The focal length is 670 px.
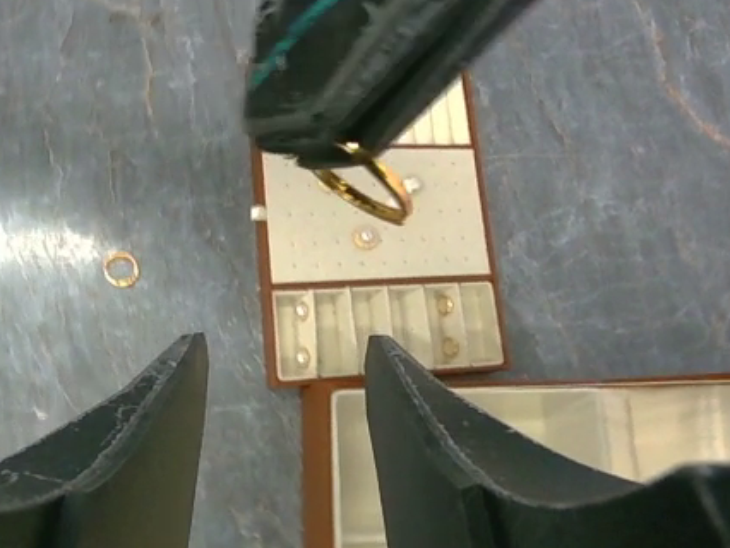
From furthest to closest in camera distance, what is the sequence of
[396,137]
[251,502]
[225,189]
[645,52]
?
1. [645,52]
2. [225,189]
3. [251,502]
4. [396,137]

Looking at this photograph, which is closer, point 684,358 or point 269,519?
point 269,519

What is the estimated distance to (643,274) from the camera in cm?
51.8

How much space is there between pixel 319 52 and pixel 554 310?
17.32 inches

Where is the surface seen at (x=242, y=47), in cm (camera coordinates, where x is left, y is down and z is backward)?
(8.5, -15.7, -45.4)

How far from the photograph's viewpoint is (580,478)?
3.09 inches

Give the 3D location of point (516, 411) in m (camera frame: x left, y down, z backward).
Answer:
(-0.099, 0.091, -0.455)

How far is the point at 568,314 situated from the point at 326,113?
17.54 inches

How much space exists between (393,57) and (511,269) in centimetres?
42.6

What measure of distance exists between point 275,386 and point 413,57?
343mm

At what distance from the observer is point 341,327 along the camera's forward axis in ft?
1.38

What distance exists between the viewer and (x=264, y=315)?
1.354ft

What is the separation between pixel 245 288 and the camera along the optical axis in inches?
16.60

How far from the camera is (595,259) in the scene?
19.99 inches

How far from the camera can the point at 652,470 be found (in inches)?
15.96

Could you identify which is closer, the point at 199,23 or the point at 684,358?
the point at 199,23

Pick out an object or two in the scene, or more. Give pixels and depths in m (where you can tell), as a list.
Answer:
- slotted tray (434, 218): 0.448 m
- ring (365, 187)

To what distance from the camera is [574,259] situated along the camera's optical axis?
0.50m
